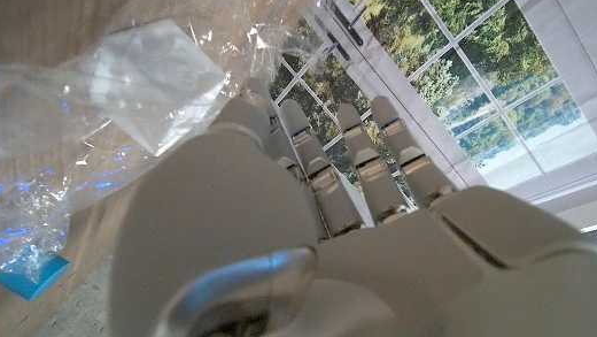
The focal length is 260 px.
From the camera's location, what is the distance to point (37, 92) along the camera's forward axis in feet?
0.45

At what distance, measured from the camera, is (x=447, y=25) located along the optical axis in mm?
519

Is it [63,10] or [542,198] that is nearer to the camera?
[63,10]

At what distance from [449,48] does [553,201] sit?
47.9cm

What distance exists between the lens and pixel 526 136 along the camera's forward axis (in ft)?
1.87

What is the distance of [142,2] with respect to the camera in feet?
0.49

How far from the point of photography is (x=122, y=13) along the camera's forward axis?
0.474 ft

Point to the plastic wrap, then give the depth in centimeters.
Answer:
[36, 170], 18.6 centimeters

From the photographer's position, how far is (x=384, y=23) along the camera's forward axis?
1.836ft

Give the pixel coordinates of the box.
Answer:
(154, 69)

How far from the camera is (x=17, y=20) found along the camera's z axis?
0.346 ft

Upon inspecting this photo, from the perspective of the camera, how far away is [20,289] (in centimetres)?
25.8

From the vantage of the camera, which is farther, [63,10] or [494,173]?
[494,173]

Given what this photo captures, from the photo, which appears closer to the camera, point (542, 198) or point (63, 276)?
point (63, 276)

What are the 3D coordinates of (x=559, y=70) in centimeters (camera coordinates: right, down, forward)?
(54.0, -18.5, 48.4)

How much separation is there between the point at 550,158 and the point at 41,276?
3.015ft

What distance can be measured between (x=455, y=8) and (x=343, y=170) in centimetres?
48.2

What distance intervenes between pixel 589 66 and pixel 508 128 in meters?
0.17

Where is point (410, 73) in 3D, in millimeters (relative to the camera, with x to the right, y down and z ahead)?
(271, -212, 593)
